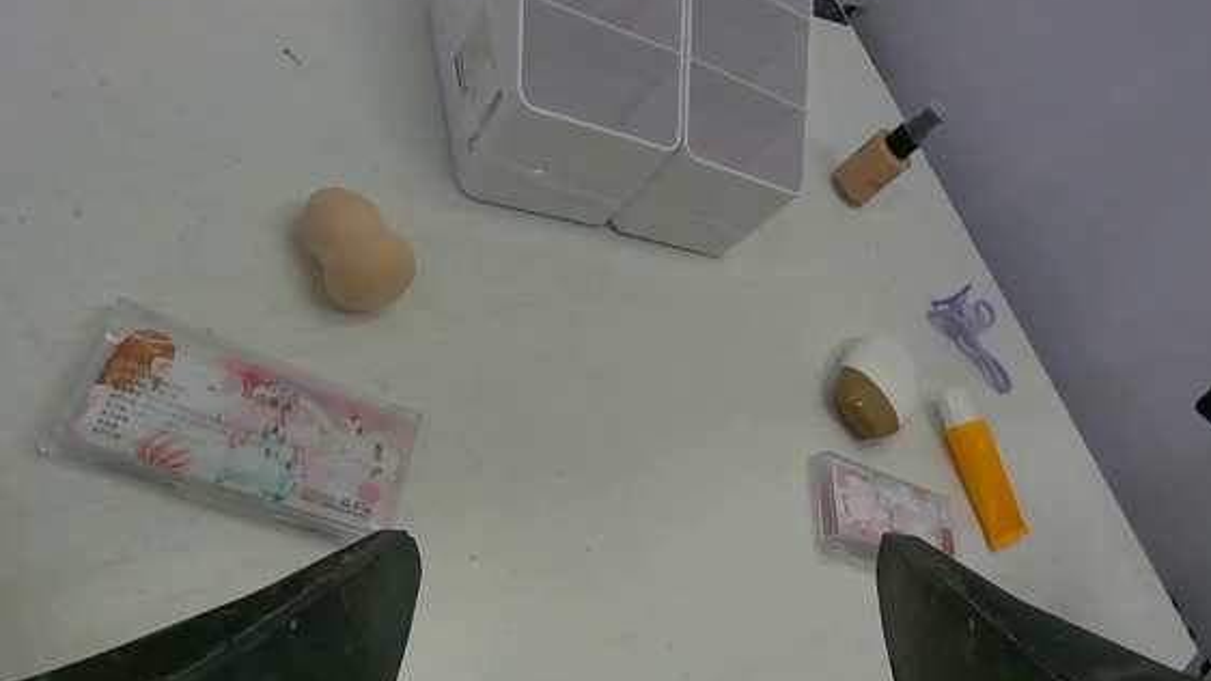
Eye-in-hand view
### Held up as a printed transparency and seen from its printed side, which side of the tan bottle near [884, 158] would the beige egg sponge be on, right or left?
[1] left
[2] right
1

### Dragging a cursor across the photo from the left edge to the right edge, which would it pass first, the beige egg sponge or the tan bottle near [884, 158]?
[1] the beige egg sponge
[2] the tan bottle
1

